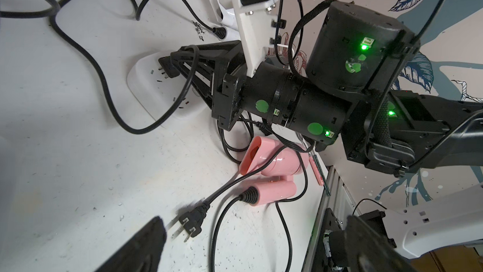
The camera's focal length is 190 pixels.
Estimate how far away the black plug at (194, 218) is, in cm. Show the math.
Actual span ≈ 2.4 cm
Edges: (190, 211), (201, 230)
Apparent span = √((201 - 190)² + (230 - 211)²) = 22 px
Distance from the camera = focal length × actual span / apparent span = 190 × 2.4 / 22 = 20.7 cm
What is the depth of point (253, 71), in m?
0.19
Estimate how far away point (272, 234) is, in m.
0.33
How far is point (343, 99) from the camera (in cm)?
18.9
